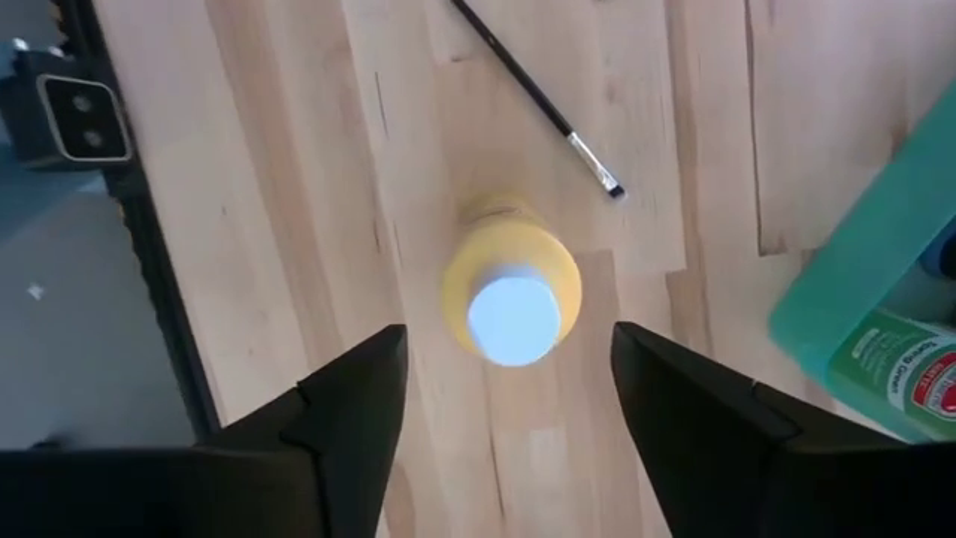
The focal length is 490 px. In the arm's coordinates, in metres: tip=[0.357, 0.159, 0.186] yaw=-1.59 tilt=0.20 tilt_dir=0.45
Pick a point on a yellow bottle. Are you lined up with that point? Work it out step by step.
Yellow bottle: pixel (513, 305)
Spot straight below the gripper: (523, 314)
Offset right in the picture ≈ -0.003 m
Offset up in the picture ≈ 0.003 m
Picture right, in the arm's axes = (cos(yaw), sin(yaw)) = (cos(-1.59), sin(-1.59)) = (-0.019, -1.000)
Picture up, in the arm's axes = (-sin(yaw), cos(yaw)) = (1.000, -0.019)
Move = offset right × picture right + offset up × picture up = -0.003 × (-0.019, -1.000) + 0.003 × (1.000, -0.019) = (0.003, 0.003) m
Goal = tip + move = (0.357, 0.159) + (0.003, 0.003) = (0.360, 0.162) m
Distance to move = √(0.003² + 0.003²) = 0.004 m
Lined up (within 0.02 m)? 0.004 < 0.02, so yes
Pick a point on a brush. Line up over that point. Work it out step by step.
Brush: pixel (538, 96)
Spot straight below the gripper: (523, 314)
Offset right in the picture ≈ 0.007 m
Offset up in the picture ≈ 0.082 m
Picture right, in the arm's axes = (cos(yaw), sin(yaw)) = (cos(-1.59), sin(-1.59)) = (-0.019, -1.000)
Picture up, in the arm's axes = (-sin(yaw), cos(yaw)) = (1.000, -0.019)
Move = offset right × picture right + offset up × picture up = 0.007 × (-0.019, -1.000) + 0.082 × (1.000, -0.019) = (0.082, -0.009) m
Goal = tip + move = (0.357, 0.159) + (0.082, -0.009) = (0.439, 0.150) m
Distance to move = √(0.082² + (-0.009)²) = 0.082 m
Lined up before moving (within 0.02 m)? 0.082 ≥ 0.02, so no
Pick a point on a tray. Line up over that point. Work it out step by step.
Tray: pixel (856, 272)
Spot straight below the gripper: (523, 314)
Offset right in the picture ≈ 0.175 m
Offset up in the picture ≈ -0.012 m, ignoring height (the point only appears above the landing spot because of the viewpoint)
Picture right, in the arm's axes = (cos(yaw), sin(yaw)) = (cos(-1.59), sin(-1.59)) = (-0.019, -1.000)
Picture up, in the arm's axes = (-sin(yaw), cos(yaw)) = (1.000, -0.019)
Move = offset right × picture right + offset up × picture up = 0.175 × (-0.019, -1.000) + (-0.012) × (1.000, -0.019) = (-0.015, -0.175) m
Goal = tip + move = (0.357, 0.159) + (-0.015, -0.175) = (0.342, -0.016) m
Distance to move = √((-0.015)² + (-0.175)²) = 0.176 m
Lined up before moving (within 0.02 m)? 0.176 ≥ 0.02, so no
